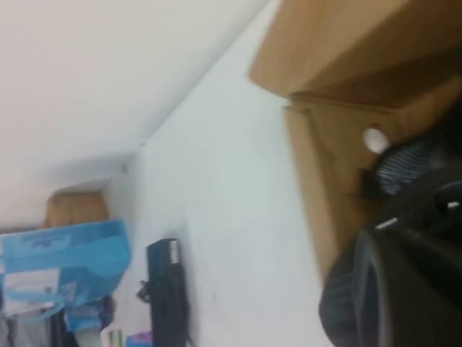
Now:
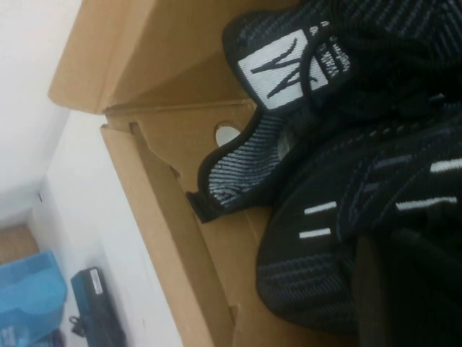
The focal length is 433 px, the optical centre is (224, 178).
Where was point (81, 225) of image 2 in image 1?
[167, 199]
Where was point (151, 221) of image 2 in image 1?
[314, 190]
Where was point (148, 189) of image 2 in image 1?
[314, 164]
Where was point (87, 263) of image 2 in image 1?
[165, 235]
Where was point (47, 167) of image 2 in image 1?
[143, 143]
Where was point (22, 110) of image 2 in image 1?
[149, 87]
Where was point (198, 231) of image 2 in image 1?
[349, 207]
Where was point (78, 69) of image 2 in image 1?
[269, 58]
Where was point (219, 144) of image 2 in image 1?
[365, 142]
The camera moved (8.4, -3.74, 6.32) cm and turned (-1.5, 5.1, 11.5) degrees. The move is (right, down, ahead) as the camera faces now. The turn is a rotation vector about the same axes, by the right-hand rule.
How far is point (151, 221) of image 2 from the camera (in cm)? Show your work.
Match in image 1: (314, 190)
Lens distortion: small
Corrected for the turn = (314, 190) rotated by (1.5, -5.1, -11.5) degrees = (274, 165)
Disparity in x = 274 - 151 = 123 px
Pixels from centre = 274 - 224 = 50 px
Depth = (focal length * move right - pixels from centre * move ahead) / disparity = (433 * 8.4 - 50 * 6.32) / 123 = (3637.2 - 316) / 123 = 3321.2 / 123 = 27.0 cm
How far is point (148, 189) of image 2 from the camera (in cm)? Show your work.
Match in image 1: (314, 164)
Lens distortion: small
Corrected for the turn = (314, 164) rotated by (1.5, -5.1, -11.5) degrees = (269, 139)
Disparity in x = 269 - 148 = 121 px
Pixels from centre = 269 - 224 = 45 px
Depth = (focal length * move right - pixels from centre * move ahead) / disparity = (433 * 8.4 - 45 * 6.32) / 121 = (3637.2 - 284.4) / 121 = 3352.8 / 121 = 27.7 cm
